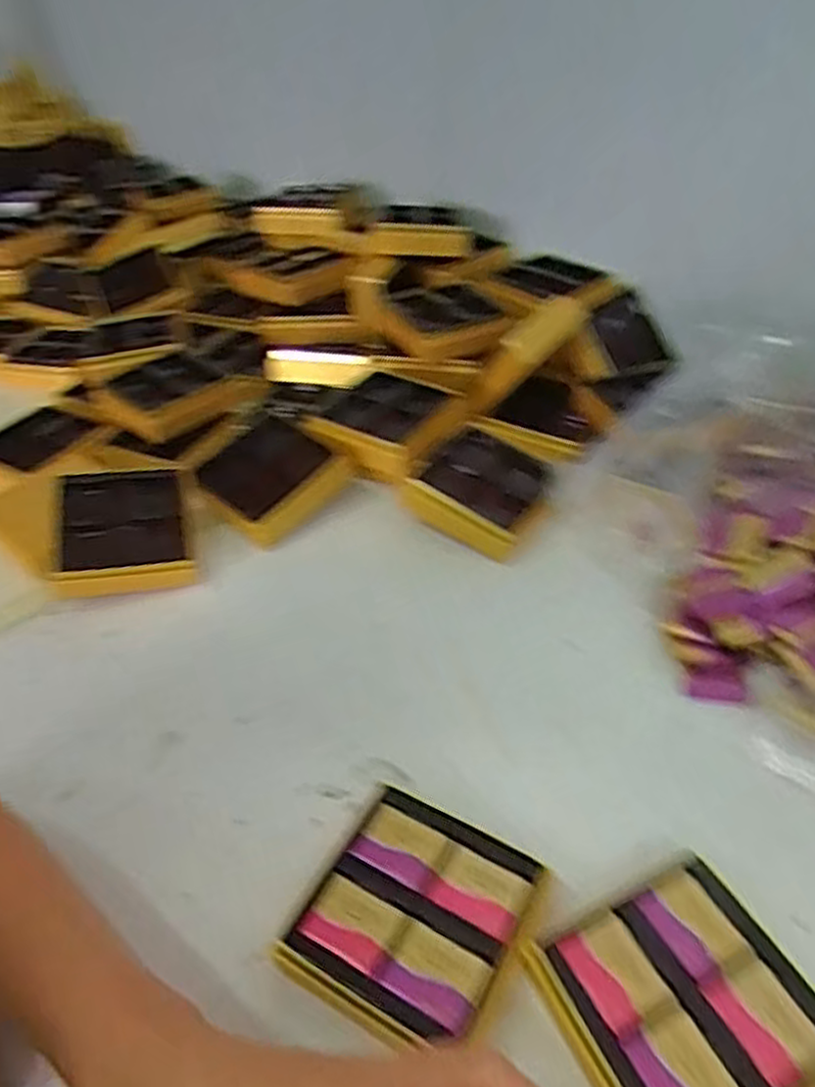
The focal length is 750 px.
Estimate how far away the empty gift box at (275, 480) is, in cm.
61.6
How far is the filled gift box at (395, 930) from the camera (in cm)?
35.6
